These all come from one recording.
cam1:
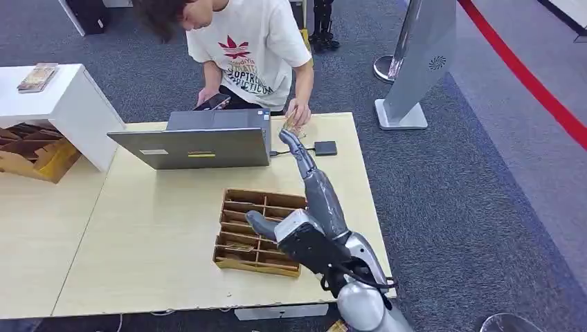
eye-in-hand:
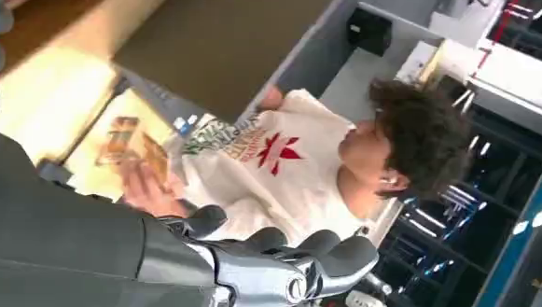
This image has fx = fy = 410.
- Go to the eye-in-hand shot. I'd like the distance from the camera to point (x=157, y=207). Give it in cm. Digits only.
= 66.4
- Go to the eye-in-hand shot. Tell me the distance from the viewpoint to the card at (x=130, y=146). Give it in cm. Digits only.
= 64.5
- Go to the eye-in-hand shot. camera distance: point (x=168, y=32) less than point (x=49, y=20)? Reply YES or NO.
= NO
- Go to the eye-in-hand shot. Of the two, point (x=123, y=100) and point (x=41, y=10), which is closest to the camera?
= point (x=41, y=10)
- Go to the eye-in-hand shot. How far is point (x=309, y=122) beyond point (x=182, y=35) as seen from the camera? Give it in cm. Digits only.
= 54.6
